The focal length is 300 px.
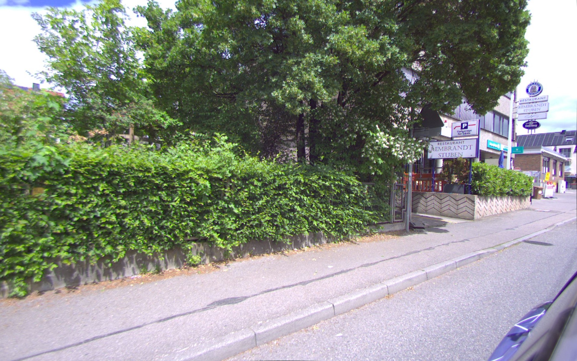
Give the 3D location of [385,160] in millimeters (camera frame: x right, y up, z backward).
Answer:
(2358, 369, -6975)

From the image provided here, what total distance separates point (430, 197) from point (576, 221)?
4.87 metres

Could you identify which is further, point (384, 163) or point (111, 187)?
point (384, 163)

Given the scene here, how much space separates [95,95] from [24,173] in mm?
2863

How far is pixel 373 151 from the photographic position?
6.63 metres

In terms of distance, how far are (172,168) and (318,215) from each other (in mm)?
2863

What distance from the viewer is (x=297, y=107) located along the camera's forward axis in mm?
4899

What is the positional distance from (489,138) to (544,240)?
16.1 meters

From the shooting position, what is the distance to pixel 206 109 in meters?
7.08

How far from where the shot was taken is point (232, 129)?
21.7 feet

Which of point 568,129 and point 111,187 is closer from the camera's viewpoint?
point 111,187

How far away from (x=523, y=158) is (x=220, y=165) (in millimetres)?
36636

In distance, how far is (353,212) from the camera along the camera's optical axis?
6.42 metres

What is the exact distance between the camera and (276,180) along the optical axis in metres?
5.13

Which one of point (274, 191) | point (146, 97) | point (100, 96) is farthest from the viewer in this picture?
point (146, 97)

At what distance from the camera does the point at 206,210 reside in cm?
453

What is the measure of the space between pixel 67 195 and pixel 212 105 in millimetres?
4149

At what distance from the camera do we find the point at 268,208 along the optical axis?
5115 millimetres

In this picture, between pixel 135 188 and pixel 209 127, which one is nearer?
pixel 135 188

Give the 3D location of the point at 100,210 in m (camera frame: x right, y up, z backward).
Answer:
(-2.27, -0.40, -3.68)

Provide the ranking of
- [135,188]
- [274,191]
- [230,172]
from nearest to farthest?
[135,188]
[230,172]
[274,191]

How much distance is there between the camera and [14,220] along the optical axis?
10.3ft

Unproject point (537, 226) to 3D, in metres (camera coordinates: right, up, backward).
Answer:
(7.65, -1.45, -9.02)
